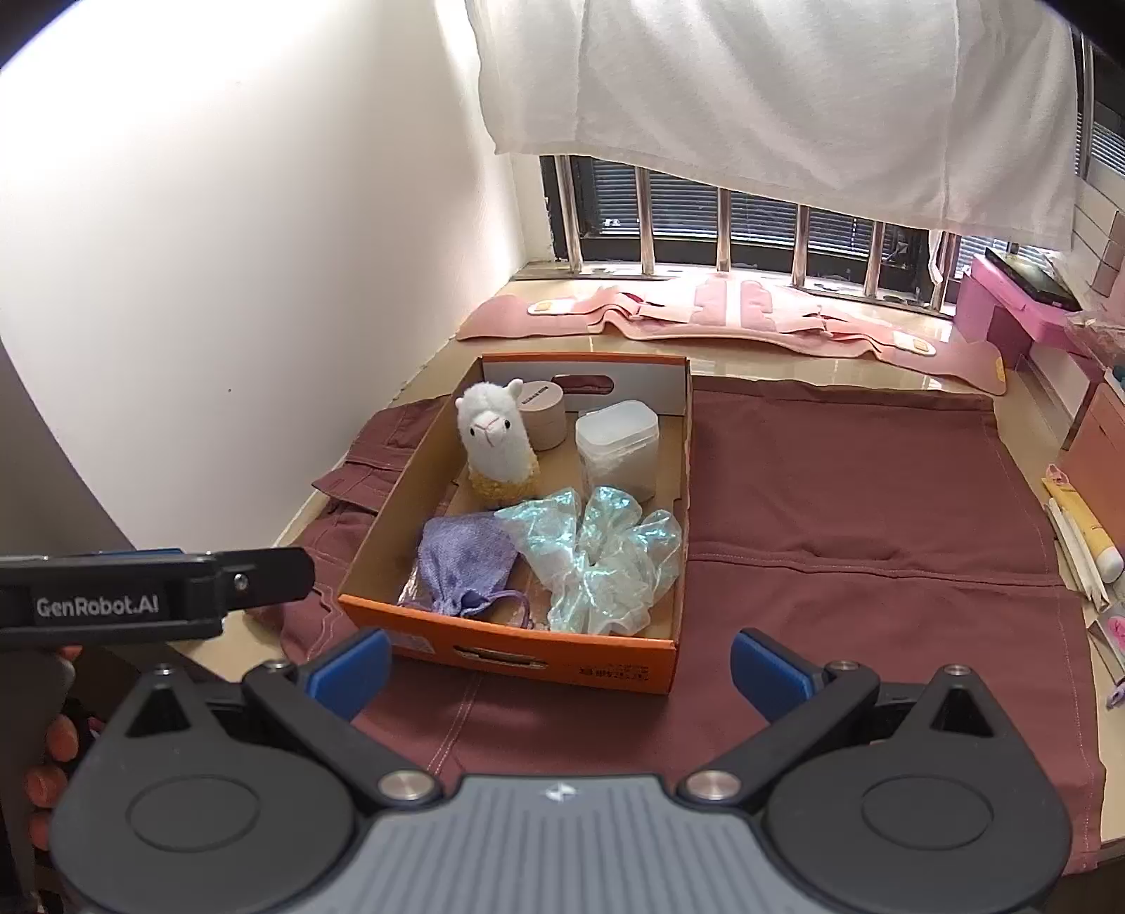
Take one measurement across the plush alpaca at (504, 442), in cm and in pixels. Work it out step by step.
Real size ≈ 4.9 cm
Opposite edges: (465, 449), (527, 438)
Apparent size = √((527 − 465)² + (449 − 438)²) = 63 px
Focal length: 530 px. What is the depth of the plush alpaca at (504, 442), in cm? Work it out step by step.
Distance from the camera = focal length × real size / apparent size = 530 × 4.9 / 63 = 41.2 cm
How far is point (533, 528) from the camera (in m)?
0.374
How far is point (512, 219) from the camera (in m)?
0.869
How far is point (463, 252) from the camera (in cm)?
73.8
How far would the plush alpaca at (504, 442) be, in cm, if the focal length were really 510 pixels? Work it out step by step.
Distance from the camera = focal length × real size / apparent size = 510 × 4.9 / 63 = 39.7 cm
